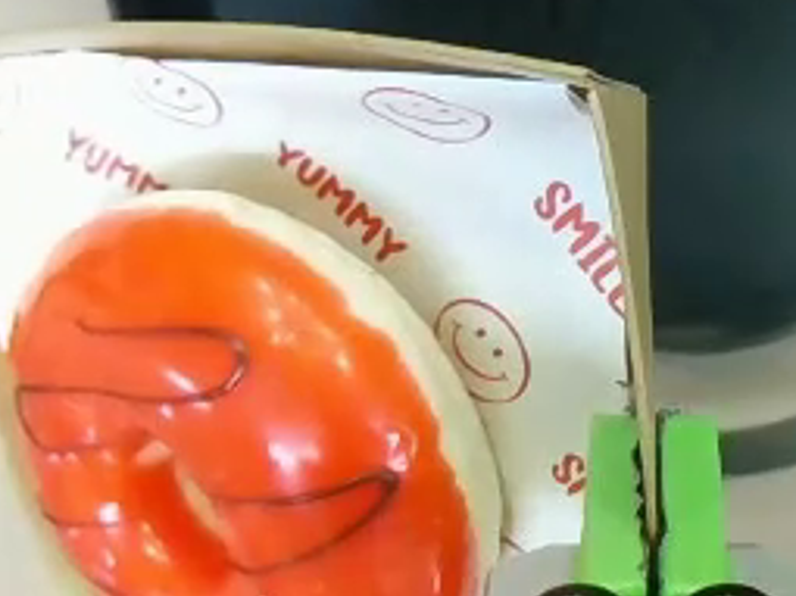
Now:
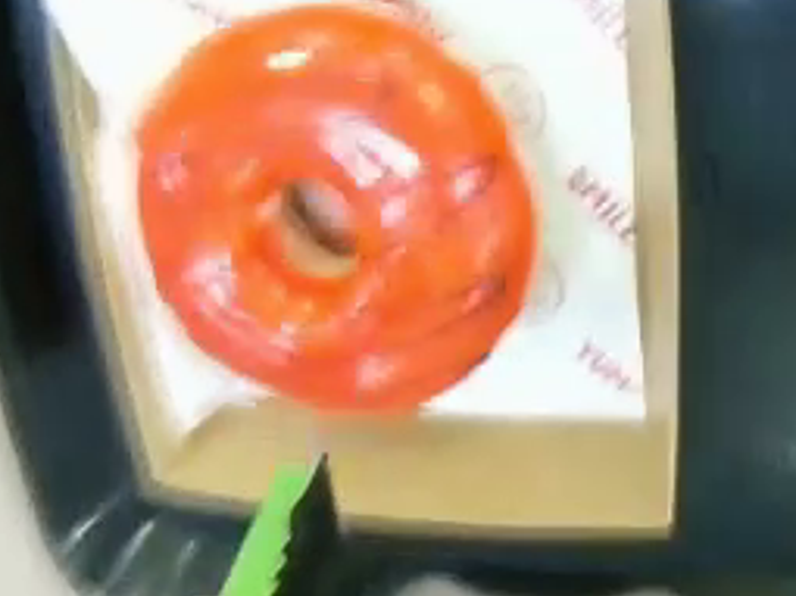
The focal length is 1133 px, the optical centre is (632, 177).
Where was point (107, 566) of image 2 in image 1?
hidden
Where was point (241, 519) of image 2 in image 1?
hidden
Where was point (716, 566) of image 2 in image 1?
out of view
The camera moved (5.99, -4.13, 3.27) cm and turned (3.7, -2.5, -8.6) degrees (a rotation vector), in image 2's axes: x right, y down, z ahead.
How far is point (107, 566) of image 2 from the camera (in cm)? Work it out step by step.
Match in image 1: hidden, so can't triangulate
Estimated depth ≈ 29.6 cm
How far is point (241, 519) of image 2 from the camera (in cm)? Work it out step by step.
Match in image 1: hidden, so can't triangulate
Estimated depth ≈ 30.6 cm
